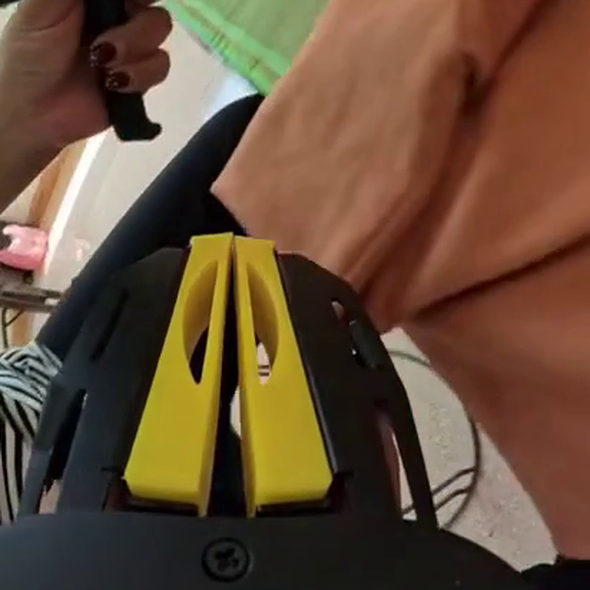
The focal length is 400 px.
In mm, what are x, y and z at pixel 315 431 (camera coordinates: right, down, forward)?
(4, 25, 73)

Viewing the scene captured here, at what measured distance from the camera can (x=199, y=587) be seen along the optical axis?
45 millimetres

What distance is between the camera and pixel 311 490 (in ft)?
0.211

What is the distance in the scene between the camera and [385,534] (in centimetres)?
5.4

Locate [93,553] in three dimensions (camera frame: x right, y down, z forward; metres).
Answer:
(-0.026, 0.037, 0.045)

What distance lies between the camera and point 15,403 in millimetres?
277

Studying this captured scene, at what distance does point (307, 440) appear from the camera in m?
0.071

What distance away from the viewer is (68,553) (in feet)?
0.144

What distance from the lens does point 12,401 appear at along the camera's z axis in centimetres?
27.7

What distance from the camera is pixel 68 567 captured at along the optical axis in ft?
0.139

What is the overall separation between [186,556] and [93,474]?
0.023m

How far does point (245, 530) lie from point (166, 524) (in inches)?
0.44

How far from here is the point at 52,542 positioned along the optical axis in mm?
44

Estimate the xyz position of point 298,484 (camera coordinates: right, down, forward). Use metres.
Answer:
(0.001, 0.032, 0.065)

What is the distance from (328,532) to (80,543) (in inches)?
1.37
